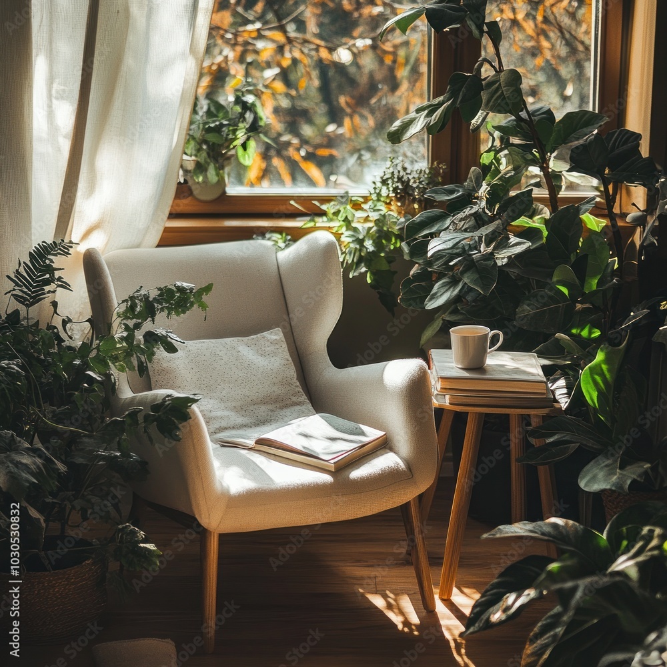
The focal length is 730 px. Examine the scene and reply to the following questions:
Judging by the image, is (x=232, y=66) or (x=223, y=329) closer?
(x=223, y=329)

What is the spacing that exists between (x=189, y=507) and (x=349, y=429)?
18.1 inches

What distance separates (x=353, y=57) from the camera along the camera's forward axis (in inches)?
104

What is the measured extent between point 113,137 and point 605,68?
1.72 m

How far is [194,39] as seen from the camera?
217 cm

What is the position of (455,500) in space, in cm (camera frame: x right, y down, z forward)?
(31, 43, 189)

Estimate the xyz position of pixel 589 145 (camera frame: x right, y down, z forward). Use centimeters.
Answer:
(72, -53, 206)

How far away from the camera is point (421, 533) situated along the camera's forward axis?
1.88 meters

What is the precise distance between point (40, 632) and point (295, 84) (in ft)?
6.34

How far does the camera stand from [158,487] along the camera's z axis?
1.75m

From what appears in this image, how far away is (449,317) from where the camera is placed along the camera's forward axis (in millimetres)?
2188

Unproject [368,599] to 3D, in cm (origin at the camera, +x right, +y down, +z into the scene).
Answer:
(9, 70, 194)

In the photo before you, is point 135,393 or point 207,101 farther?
point 207,101

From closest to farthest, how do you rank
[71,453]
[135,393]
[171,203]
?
[71,453] < [135,393] < [171,203]

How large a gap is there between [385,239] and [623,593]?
4.53ft

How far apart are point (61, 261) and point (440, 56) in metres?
1.48

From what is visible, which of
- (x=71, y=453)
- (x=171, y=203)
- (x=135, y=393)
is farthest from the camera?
(x=171, y=203)

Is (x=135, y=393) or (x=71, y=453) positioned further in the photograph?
(x=135, y=393)

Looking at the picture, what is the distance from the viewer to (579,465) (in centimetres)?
223

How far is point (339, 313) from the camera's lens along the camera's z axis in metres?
2.21

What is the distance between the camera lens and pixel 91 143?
82.6 inches

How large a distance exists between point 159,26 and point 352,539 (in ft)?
5.35

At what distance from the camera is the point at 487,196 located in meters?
2.12
